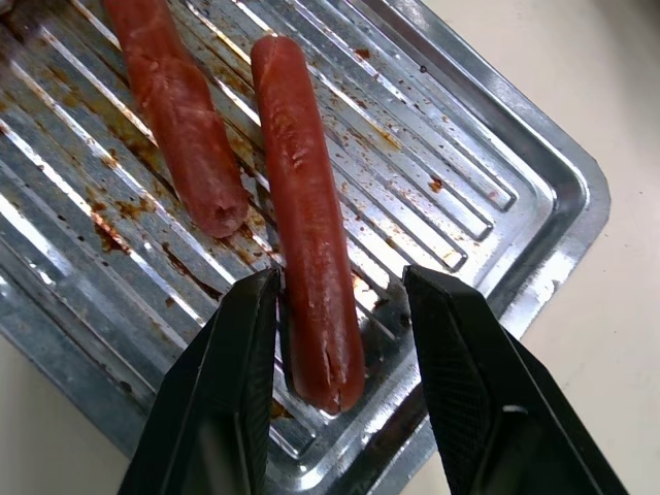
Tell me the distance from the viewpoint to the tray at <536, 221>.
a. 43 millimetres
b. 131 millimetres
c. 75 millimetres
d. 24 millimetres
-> b
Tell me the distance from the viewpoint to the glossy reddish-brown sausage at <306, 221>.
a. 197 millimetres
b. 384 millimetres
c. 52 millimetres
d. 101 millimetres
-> d
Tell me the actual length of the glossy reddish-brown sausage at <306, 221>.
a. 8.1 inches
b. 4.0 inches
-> b
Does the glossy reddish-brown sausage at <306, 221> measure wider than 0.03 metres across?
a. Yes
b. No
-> b
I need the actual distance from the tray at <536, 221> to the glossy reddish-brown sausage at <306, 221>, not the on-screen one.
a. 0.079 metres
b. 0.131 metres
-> a
